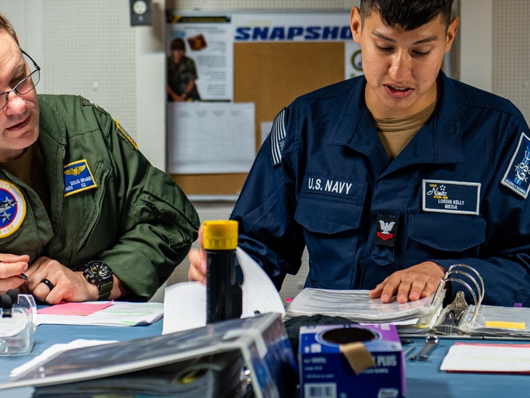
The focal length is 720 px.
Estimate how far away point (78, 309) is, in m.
1.799
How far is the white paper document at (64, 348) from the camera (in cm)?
141.7
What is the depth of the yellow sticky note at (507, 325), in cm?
146.7
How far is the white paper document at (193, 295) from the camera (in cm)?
145.7
